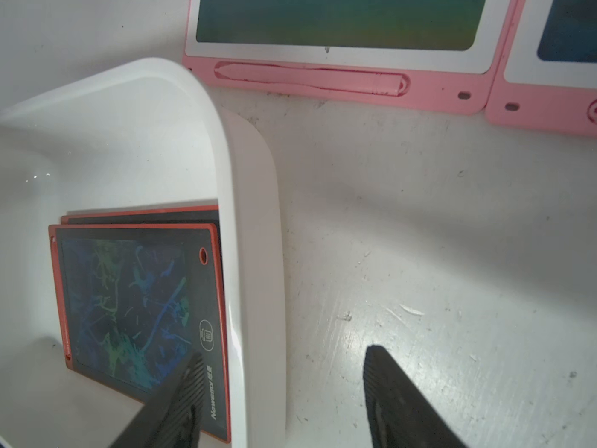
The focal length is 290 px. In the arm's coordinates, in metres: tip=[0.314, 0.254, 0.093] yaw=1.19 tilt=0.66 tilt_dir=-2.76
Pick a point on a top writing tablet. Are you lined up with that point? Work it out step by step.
Top writing tablet: pixel (127, 291)
Going straight down, the gripper lands at: (326, 292)
Offset right in the picture ≈ -0.155 m
Offset up in the picture ≈ -0.018 m
Picture right, in the arm's axes = (cos(yaw), sin(yaw)) = (cos(1.19), sin(1.19)) = (0.372, 0.928)
Picture up, in the arm's axes = (-sin(yaw), cos(yaw)) = (-0.928, 0.372)
Move = offset right * picture right + offset up * picture up = -0.155 * (0.372, 0.928) + (-0.018) * (-0.928, 0.372) = (-0.041, -0.151) m
Goal = tip + move = (0.314, 0.254) + (-0.041, -0.151) = (0.273, 0.103) m
Distance to move = sqrt((-0.041)^2 + (-0.151)^2) = 0.156 m
Lined up (within 0.02 m)? 0.156 >= 0.02, so no
